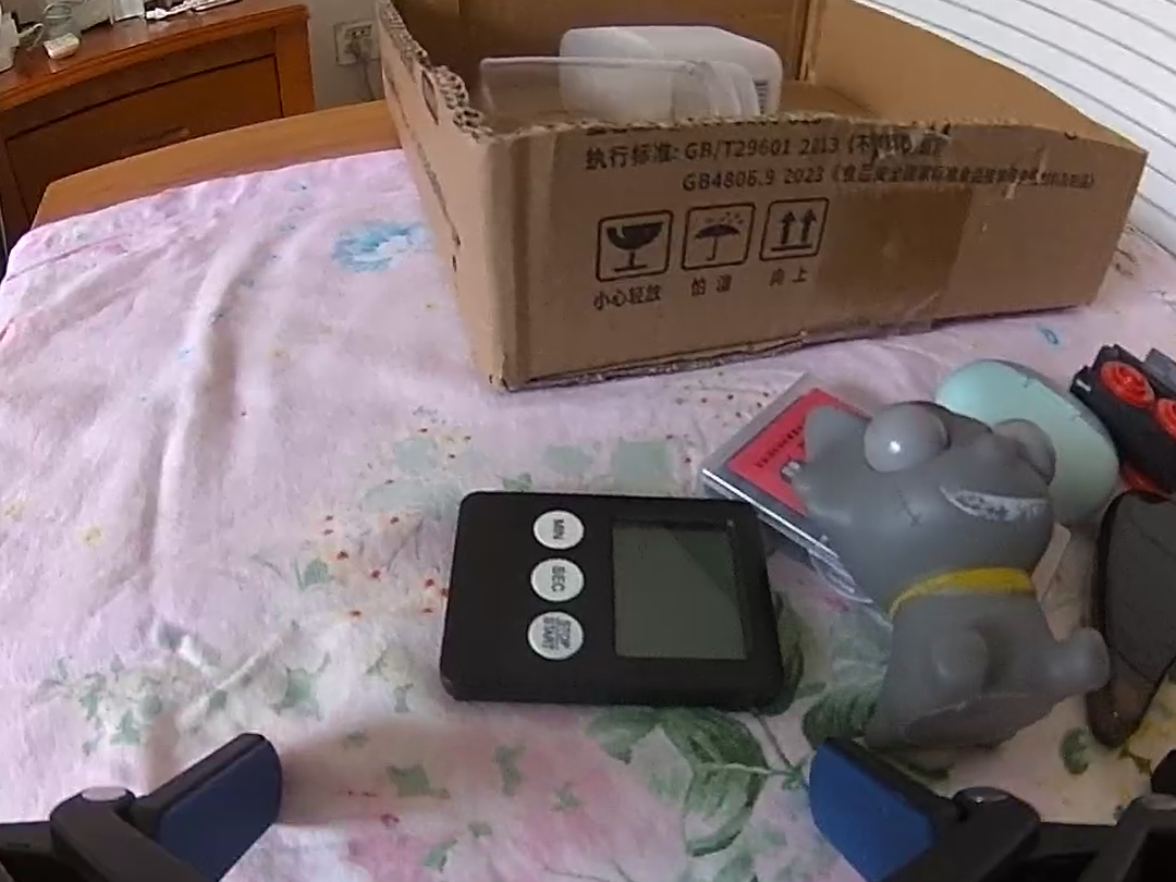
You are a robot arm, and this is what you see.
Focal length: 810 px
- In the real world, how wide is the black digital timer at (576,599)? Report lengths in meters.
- 0.068 m.
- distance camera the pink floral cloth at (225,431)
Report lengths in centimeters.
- 21.2 cm.
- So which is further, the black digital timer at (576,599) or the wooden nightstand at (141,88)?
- The wooden nightstand.
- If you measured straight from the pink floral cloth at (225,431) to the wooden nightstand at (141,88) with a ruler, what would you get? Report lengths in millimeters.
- 918 mm.
